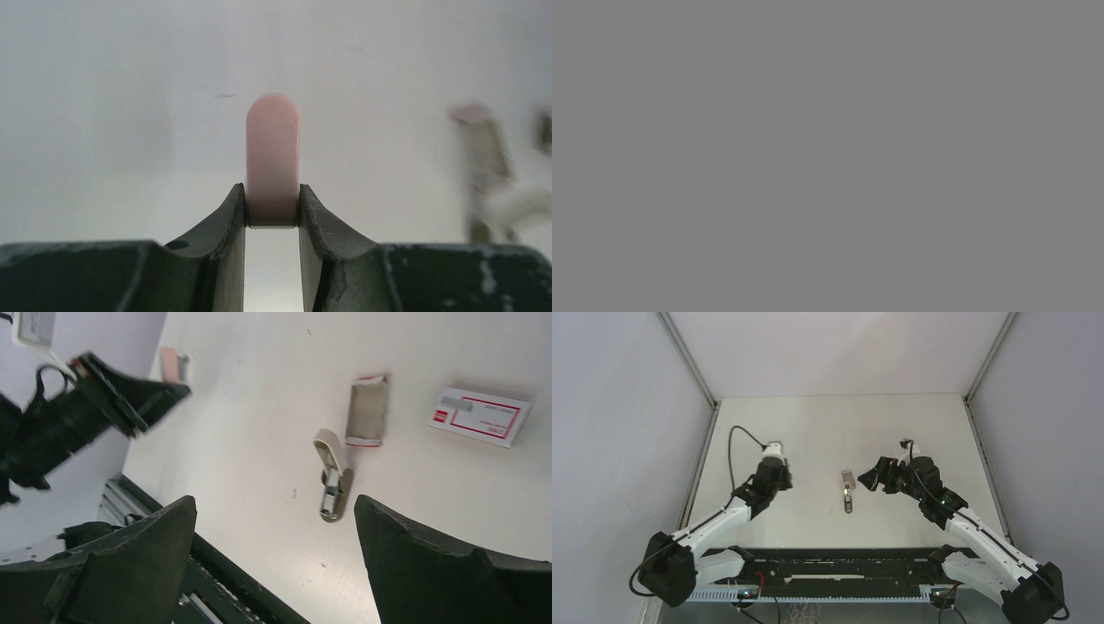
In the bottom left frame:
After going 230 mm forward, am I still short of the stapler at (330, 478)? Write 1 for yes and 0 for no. 0
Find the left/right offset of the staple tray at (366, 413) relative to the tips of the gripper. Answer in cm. Right by 10.3 cm.
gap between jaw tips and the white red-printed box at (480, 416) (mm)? ~206 mm.
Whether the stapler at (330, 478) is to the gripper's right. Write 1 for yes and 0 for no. 1
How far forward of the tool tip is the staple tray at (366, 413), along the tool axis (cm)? ~16.6 cm.
